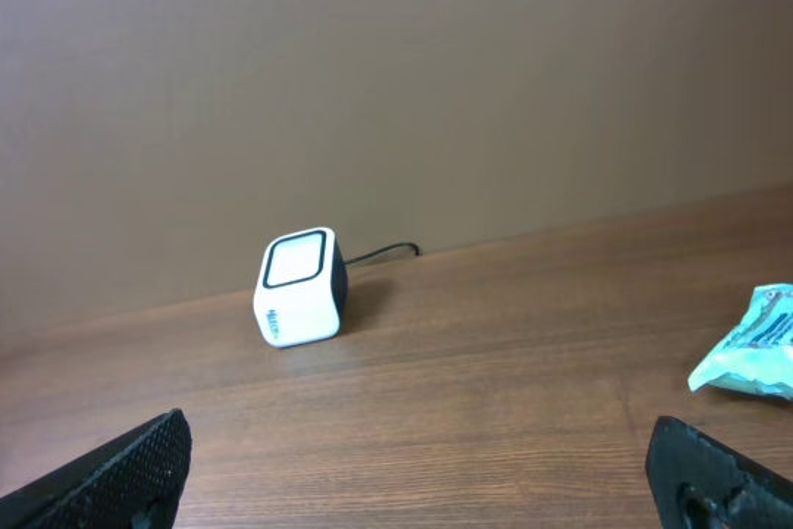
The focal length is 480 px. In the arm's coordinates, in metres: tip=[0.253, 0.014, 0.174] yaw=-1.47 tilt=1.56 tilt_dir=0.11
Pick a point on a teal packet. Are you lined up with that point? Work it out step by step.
Teal packet: pixel (784, 343)
Where the gripper would land if it went straight down: below the image
Offset right in the image ≈ 0.197 m
Offset up in the image ≈ 0.179 m
Image right, in the arm's axes = (cos(yaw), sin(yaw)) = (cos(-1.47), sin(-1.47)) = (0.101, -0.995)
Image up, in the arm's axes = (-sin(yaw), cos(yaw)) = (0.995, 0.101)
Move = offset right × image right + offset up × image up = 0.197 × (0.101, -0.995) + 0.179 × (0.995, 0.101) = (0.198, -0.178) m
New position = tip + move = (0.253, 0.014) + (0.198, -0.178) = (0.451, -0.164) m
Distance to move = √(0.198² + (-0.178)²) = 0.266 m
Lined up (within 0.02 m)? 0.266 ≥ 0.02, so no
